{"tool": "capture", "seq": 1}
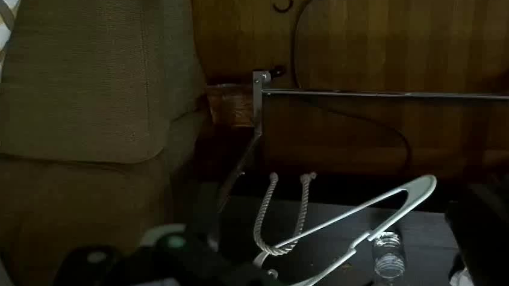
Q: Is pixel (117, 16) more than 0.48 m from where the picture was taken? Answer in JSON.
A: {"result": true}
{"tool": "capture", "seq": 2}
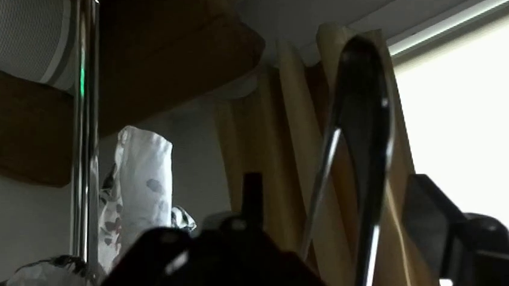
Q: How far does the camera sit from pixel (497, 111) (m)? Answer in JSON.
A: {"result_m": 1.19}
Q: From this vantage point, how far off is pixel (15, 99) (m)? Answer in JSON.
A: {"result_m": 1.29}
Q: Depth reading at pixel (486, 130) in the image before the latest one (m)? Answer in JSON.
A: {"result_m": 1.30}
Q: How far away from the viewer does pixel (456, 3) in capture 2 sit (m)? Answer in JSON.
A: {"result_m": 1.30}
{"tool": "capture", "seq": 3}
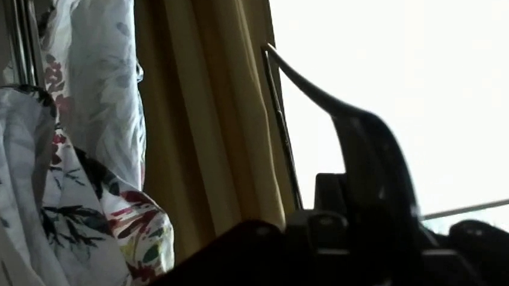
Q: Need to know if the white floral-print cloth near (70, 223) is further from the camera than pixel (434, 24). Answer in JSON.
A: {"result": false}
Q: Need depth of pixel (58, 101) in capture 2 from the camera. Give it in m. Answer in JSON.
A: {"result_m": 1.39}
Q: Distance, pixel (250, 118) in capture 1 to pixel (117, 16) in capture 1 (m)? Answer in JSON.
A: {"result_m": 0.62}
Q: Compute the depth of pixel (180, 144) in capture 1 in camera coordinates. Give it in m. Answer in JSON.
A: {"result_m": 1.24}
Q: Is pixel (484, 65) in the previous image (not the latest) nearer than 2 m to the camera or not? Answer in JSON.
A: {"result": true}
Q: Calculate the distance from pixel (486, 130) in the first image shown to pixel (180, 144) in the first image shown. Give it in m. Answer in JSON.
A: {"result_m": 0.89}
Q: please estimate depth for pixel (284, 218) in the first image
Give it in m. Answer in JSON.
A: {"result_m": 0.94}
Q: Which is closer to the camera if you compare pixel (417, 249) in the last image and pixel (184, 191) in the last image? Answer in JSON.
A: {"result": "pixel (417, 249) in the last image"}
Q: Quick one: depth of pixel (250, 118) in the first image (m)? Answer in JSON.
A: {"result_m": 1.40}
